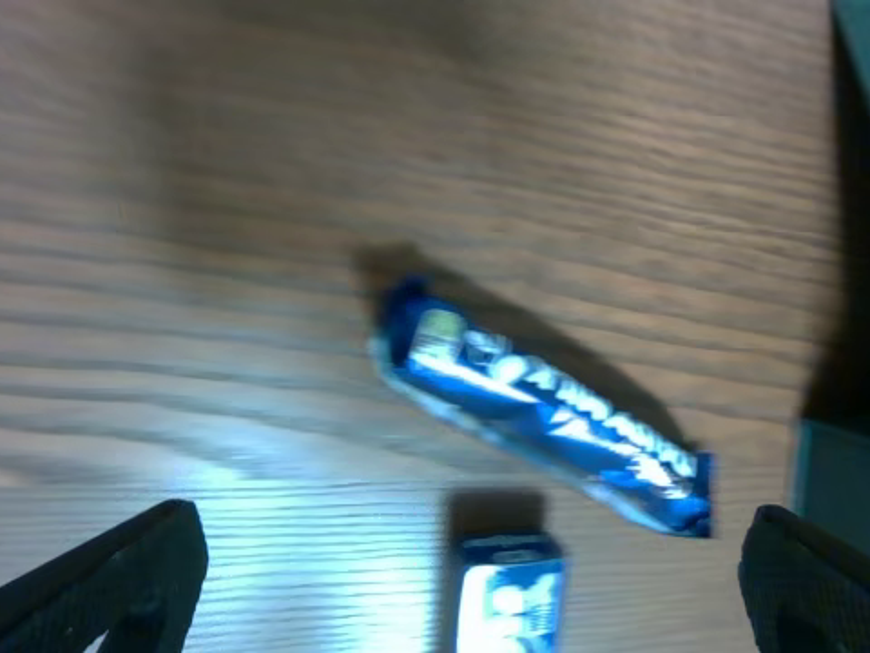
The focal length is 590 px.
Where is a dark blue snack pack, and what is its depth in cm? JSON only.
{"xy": [483, 383], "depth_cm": 18.0}
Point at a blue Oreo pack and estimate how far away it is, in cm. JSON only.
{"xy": [510, 563], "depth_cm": 19.7}
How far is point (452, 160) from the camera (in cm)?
19.5
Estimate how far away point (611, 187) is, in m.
0.21
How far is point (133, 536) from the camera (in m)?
0.08
